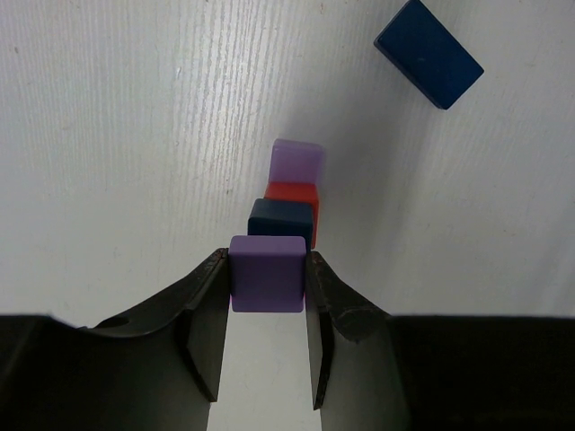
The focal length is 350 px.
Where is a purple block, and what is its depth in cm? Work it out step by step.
Position in the image: (266, 264)
Edges: (267, 236), (267, 312)
Apparent size = 312 - 236 = 76 px
Real size ~ 3.1 cm
Depth = focal length * real size / apparent size = 350 * 3.1 / 76 = 14.3 cm
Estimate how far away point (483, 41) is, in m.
0.21
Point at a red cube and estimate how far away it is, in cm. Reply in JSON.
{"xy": [294, 192], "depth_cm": 19.5}
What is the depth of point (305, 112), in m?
0.23
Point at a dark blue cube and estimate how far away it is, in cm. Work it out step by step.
Position in the image: (414, 40)
Edges: (393, 19), (464, 90)
Apparent size = sqrt((464 - 393)**2 + (90 - 19)**2) = 100 px
Real size ~ 5.9 cm
Depth = focal length * real size / apparent size = 350 * 5.9 / 100 = 20.6 cm
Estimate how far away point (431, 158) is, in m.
0.24
